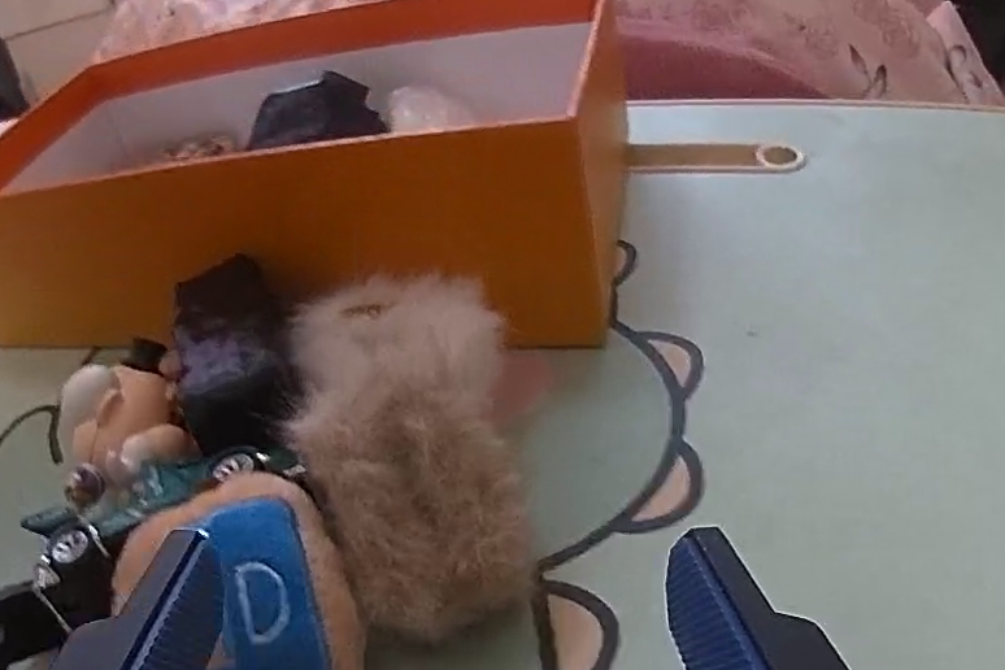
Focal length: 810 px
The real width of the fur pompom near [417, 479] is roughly 1.5 in.
